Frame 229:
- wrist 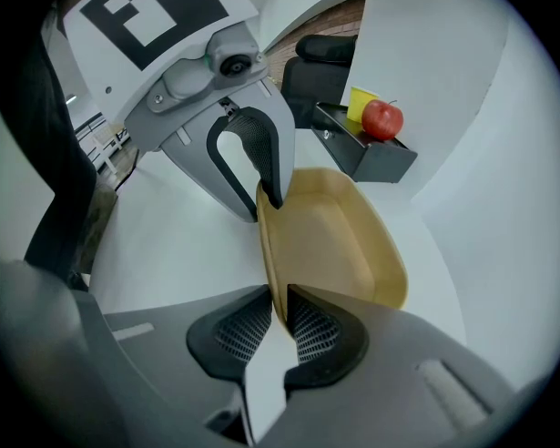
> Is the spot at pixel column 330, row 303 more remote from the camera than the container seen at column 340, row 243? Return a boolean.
false
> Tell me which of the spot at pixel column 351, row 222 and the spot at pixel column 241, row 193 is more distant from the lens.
spot at pixel column 351, row 222
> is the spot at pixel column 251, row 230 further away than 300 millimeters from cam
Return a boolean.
false
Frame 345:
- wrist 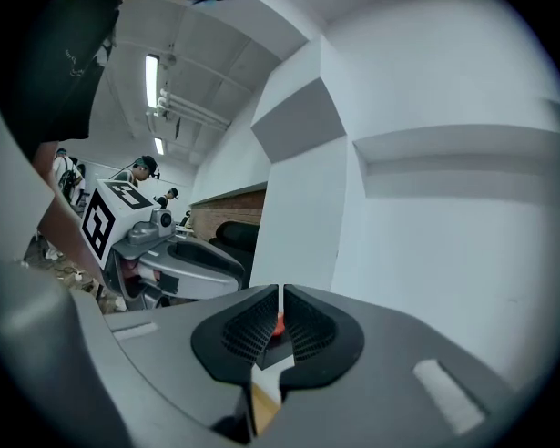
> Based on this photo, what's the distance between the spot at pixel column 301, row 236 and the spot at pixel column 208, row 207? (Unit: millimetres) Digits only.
2361
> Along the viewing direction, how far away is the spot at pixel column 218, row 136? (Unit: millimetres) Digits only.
2484
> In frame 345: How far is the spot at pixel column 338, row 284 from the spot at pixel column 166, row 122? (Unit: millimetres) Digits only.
3686
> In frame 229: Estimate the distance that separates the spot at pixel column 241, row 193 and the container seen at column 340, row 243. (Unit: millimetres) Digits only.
127
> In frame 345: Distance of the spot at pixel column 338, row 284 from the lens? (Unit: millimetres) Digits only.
365
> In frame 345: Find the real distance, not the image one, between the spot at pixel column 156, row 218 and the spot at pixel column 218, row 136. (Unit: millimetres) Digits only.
3243
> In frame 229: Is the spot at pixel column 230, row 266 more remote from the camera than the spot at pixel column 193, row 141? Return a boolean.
true
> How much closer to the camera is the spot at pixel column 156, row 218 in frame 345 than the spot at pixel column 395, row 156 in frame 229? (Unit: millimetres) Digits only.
71
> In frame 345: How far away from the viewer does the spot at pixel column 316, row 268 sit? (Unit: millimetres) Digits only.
388
